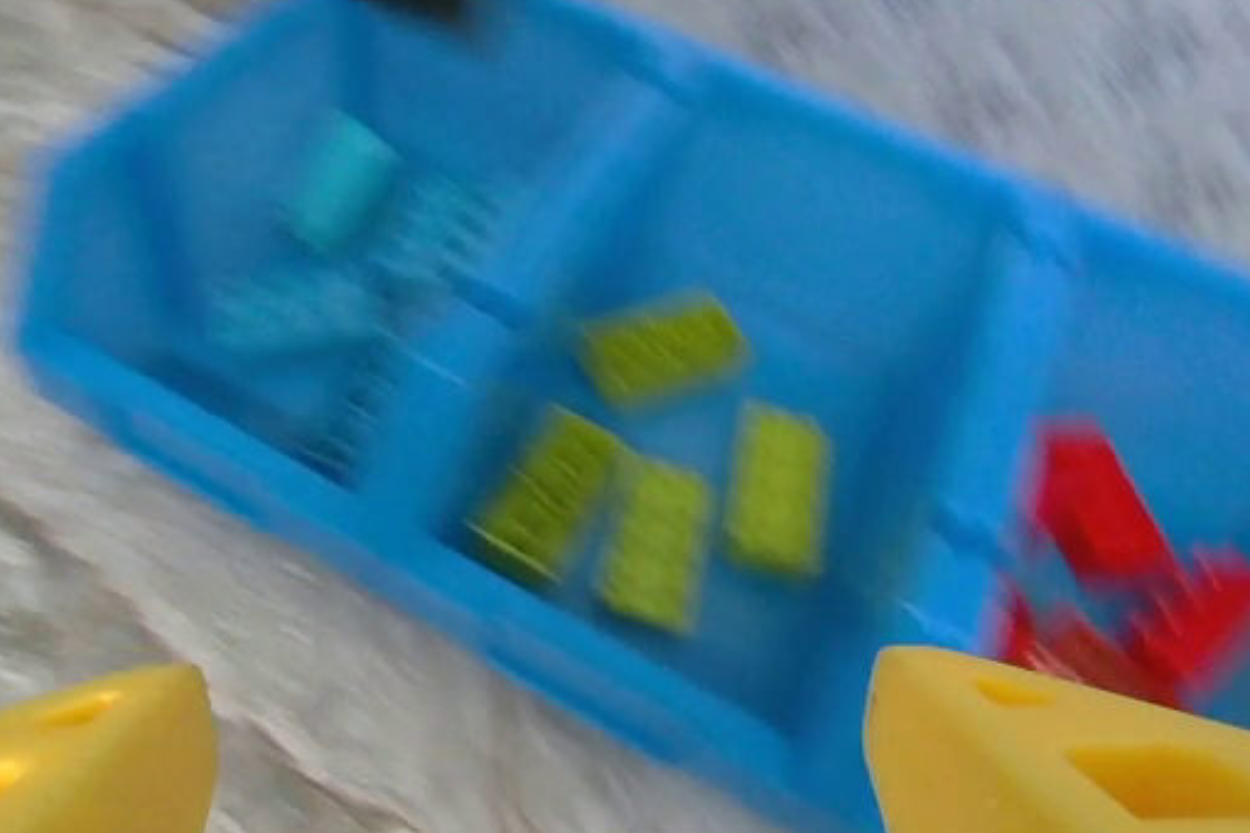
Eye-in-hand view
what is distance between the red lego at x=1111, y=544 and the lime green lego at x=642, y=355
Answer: 198 millimetres
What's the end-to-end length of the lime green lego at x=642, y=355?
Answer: 69 millimetres
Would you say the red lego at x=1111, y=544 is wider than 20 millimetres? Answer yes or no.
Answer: yes
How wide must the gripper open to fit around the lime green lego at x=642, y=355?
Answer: 40 millimetres
